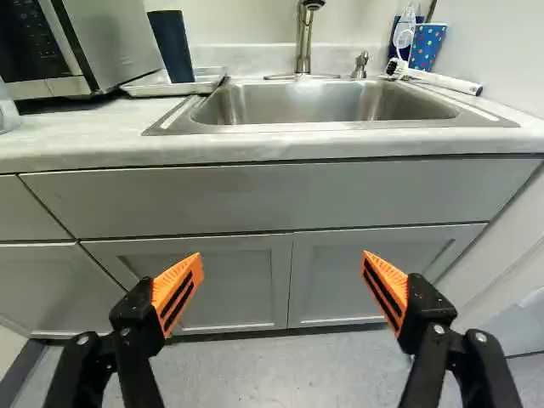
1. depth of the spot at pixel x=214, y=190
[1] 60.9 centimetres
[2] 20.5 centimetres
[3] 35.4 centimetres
[3]
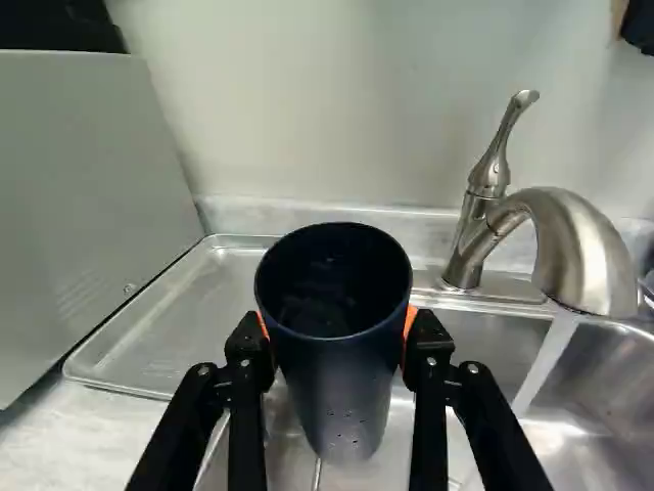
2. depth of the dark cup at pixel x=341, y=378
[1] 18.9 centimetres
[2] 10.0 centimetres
[2]
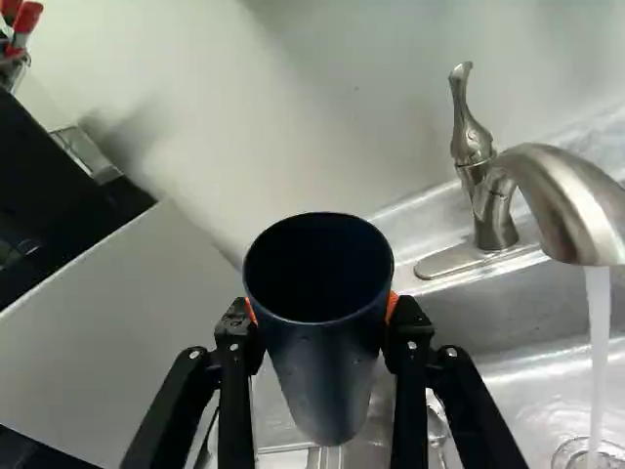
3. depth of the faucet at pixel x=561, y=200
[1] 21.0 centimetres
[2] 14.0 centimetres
[2]
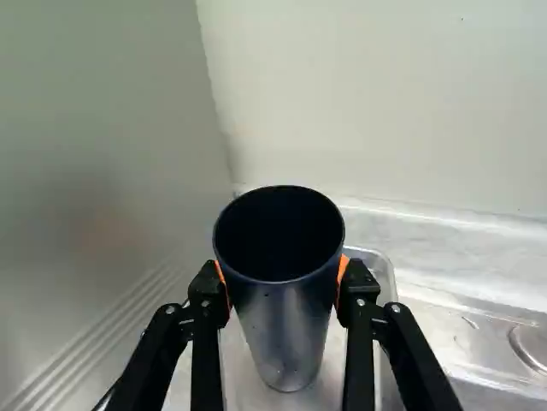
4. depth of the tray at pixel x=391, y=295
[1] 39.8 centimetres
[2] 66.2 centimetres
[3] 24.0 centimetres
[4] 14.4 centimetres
[3]
